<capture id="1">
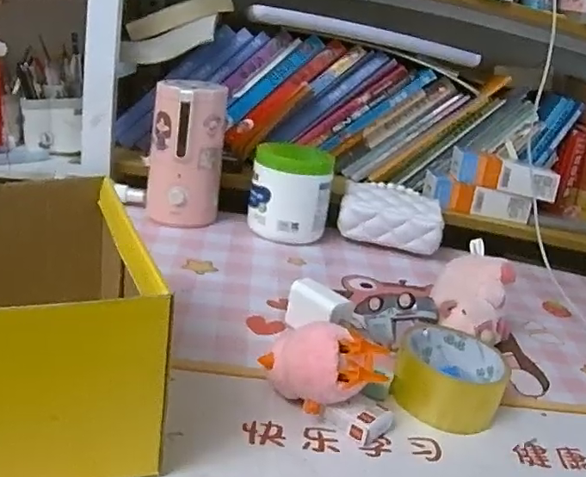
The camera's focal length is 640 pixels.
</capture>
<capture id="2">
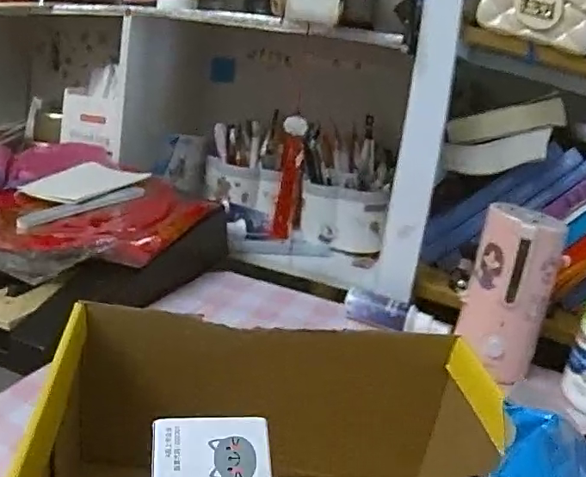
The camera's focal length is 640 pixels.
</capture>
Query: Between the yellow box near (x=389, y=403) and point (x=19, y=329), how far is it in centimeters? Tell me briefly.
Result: 34.1 centimetres
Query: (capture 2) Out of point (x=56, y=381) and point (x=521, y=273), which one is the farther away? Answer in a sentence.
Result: Point (x=521, y=273) is deeper.
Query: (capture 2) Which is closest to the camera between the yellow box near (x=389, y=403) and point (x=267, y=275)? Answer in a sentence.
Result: I'd say the yellow box near (x=389, y=403).
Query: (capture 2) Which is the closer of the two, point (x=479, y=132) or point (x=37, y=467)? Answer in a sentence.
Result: Point (x=37, y=467) is closer.
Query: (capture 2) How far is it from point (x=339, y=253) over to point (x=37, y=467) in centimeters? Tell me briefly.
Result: About 70.4 centimetres apart.
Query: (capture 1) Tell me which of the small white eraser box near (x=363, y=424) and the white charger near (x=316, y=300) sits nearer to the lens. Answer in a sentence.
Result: The nearer one is the small white eraser box.
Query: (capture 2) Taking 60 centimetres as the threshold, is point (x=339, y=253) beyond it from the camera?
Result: yes
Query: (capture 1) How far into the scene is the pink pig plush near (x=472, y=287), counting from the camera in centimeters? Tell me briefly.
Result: Maybe 56.4 centimetres.
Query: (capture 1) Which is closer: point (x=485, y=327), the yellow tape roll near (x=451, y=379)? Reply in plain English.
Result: The yellow tape roll near (x=451, y=379), by the look of it.
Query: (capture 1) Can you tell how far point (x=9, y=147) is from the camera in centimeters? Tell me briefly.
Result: 95.3 centimetres or so.
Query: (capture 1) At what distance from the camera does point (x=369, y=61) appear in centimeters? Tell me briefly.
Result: Maybe 86.6 centimetres.
